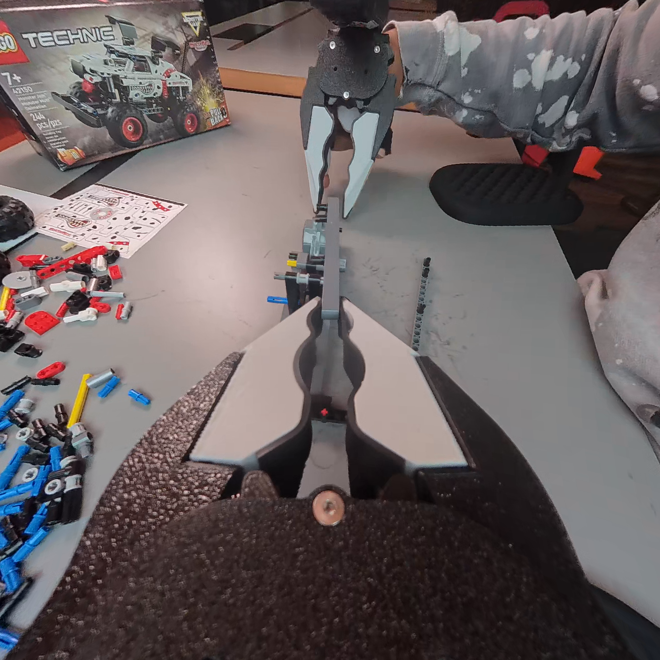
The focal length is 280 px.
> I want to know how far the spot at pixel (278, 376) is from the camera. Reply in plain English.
I'd say 87 millimeters.
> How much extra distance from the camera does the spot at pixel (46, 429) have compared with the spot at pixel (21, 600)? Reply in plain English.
42 millimeters, approximately.
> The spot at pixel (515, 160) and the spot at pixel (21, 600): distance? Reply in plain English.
About 683 millimeters, straight-line.
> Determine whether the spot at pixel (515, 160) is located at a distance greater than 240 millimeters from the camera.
Yes
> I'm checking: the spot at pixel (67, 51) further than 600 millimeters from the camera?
No
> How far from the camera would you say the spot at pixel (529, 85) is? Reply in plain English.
I'd estimate 317 millimeters.
